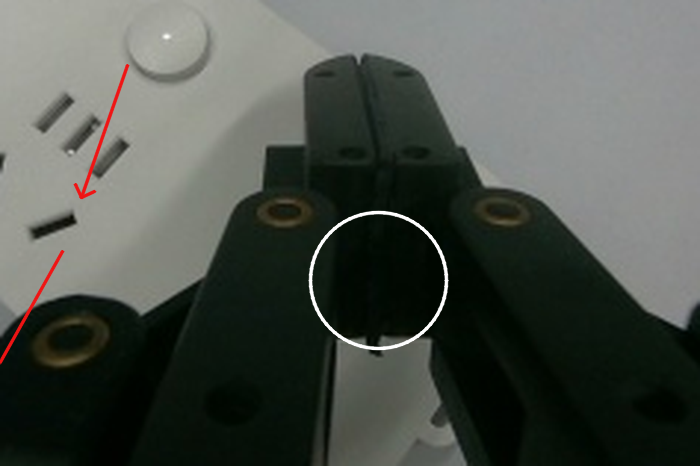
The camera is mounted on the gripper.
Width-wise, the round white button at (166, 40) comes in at 14 mm.
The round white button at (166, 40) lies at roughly 114 mm from the camera.
